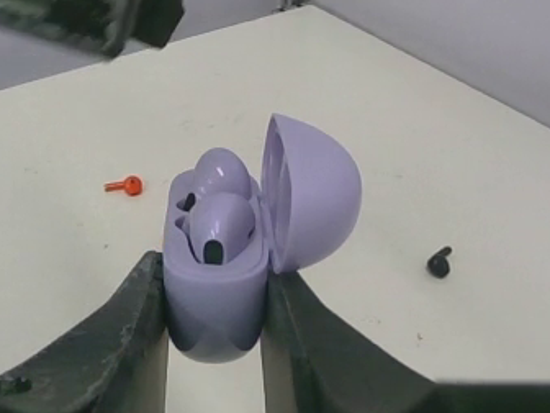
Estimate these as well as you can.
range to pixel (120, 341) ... 9.0 cm
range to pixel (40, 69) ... 76.5 cm
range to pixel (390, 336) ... 42.6 cm
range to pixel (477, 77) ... 71.2 cm
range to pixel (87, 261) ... 46.9 cm
